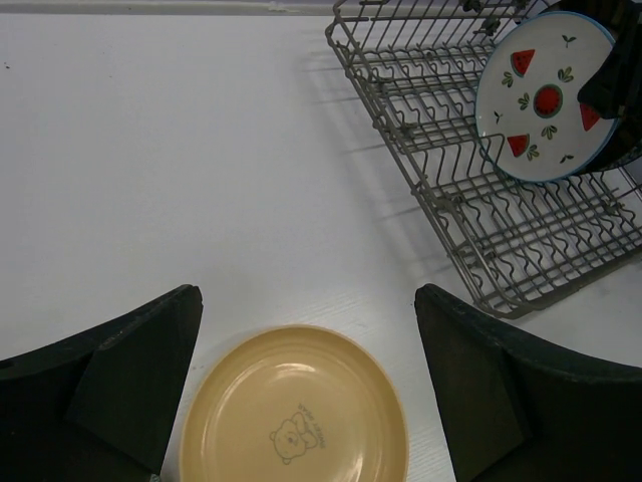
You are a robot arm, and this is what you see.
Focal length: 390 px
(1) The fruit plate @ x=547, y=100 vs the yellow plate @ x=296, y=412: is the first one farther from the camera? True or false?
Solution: True.
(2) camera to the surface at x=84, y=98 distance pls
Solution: About 43.2 cm.
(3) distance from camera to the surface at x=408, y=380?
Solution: About 40.7 cm.
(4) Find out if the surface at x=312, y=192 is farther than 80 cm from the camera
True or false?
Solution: False.
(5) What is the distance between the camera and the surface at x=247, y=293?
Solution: About 39.4 cm.
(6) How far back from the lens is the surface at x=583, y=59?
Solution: About 45.4 cm.
